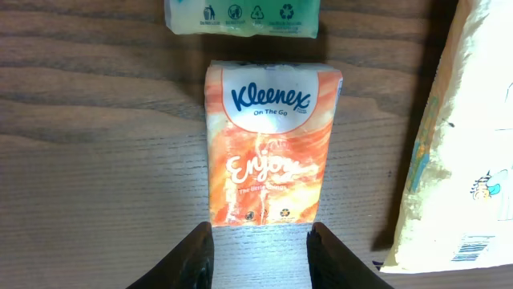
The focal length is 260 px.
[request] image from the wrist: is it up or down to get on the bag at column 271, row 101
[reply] Up.
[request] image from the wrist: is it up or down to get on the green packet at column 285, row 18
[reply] Up.
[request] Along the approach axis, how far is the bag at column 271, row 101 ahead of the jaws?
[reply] 1.0in.
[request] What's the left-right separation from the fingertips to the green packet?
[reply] Right: 0.4in.
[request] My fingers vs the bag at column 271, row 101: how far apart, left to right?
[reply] Right: 0.2in.
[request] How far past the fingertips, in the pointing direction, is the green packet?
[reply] 1.0in.
